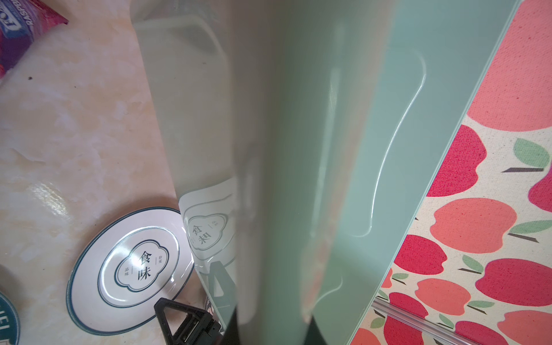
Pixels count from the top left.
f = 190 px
Input: Let me know the depth of the surface at 93,205. Measure in mm. Format: JSON
Output: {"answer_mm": 261}
Input: How far back from the lens is the surface at 476,174 (mm)? Format: JSON
Output: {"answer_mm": 384}
Input: How far is the surface at 61,156 from me, looking through this camera (mm)? Format: JSON
Output: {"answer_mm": 232}
Input: Length of the straight line joining the surface at 96,124 and the surface at 476,174 (mm)? Format: JSON
Output: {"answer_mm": 655}
Input: How far would I have to move to get from the surface at 107,251 to the surface at 111,49 in a straight line (mm)? Format: JSON
Output: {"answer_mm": 261}
Input: How far off is the surface at 111,49 from whoever took this picture (mm)? Format: JSON
Output: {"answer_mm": 259}
Input: What's the range from the camera to the surface at 118,31 (mm)? Format: JSON
Output: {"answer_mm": 264}
